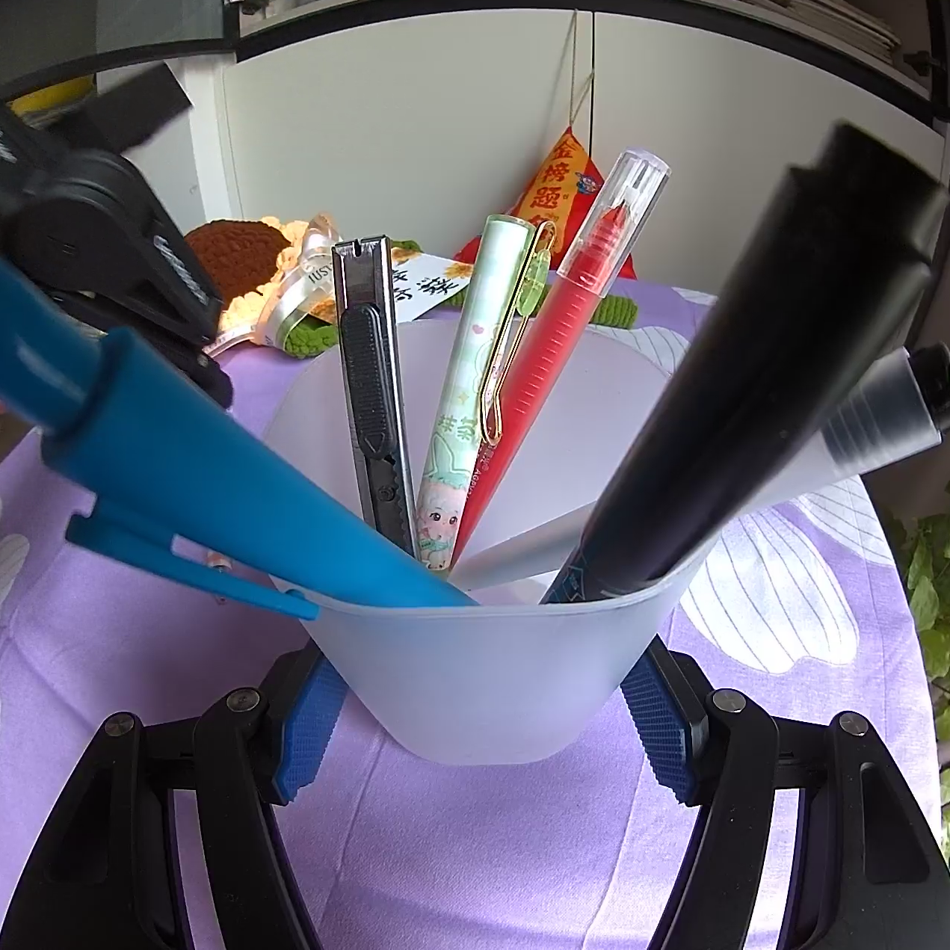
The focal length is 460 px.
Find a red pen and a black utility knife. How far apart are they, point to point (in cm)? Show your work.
Red pen: pixel (564, 338), depth ≈ 8.3 cm
Black utility knife: pixel (374, 398), depth ≈ 8.0 cm
Gap in the image plane ≈ 3.7 cm
Depth gap = 8.3 - 8.0 = 0.3 cm
Straight-line distance = √(gap in the image plane² + depth gap²) = √(3.7² + 0.3²) = 3.7 cm
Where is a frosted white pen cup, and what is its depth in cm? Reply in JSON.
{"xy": [489, 674], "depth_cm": 6.8}
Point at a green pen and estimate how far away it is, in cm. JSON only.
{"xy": [482, 398], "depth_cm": 8.6}
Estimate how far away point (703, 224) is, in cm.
46.0
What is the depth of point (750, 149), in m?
0.37
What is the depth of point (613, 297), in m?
0.29
